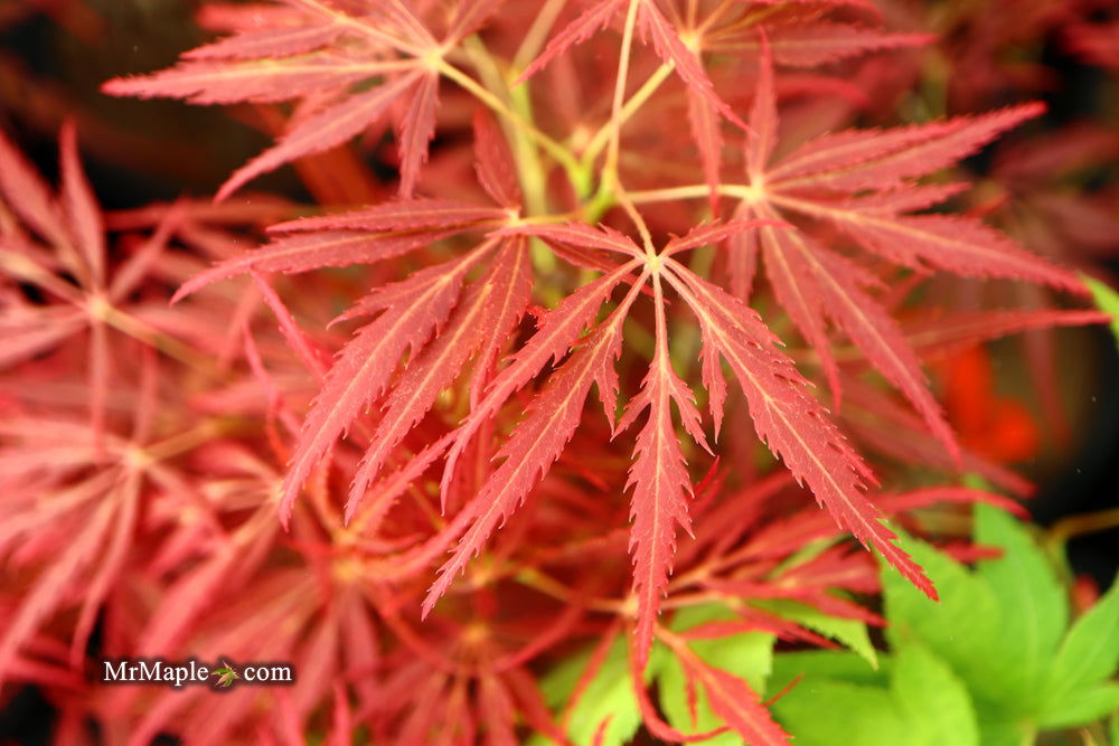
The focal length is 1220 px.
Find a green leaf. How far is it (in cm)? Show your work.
Location: (1022, 610)
Endpoints: (1008, 513), (1033, 713)
Apparent size = √((1033 − 1008)² + (713 − 513)²) = 202 px
True size ≈ 4.5 cm
Distance from the camera = focal length × true size / apparent size = 1220 × 4.5 / 202 = 27.2 cm
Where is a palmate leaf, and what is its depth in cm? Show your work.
Location: (657, 396)
Endpoints: (487, 392), (867, 468)
Apparent size = √((867 − 487)² + (468 − 392)²) = 388 px
True size ≈ 6.5 cm
Distance from the camera = focal length × true size / apparent size = 1220 × 6.5 / 388 = 20.4 cm
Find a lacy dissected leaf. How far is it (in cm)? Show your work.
Location: (877, 226)
Endpoints: (753, 105), (958, 458)
Apparent size = √((958 − 753)² + (458 − 105)²) = 408 px
True size ≈ 8.0 cm
Distance from the camera = focal length × true size / apparent size = 1220 × 8.0 / 408 = 23.9 cm
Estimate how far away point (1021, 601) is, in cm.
27.4
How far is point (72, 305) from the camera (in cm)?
29.8
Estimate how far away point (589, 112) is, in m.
0.31
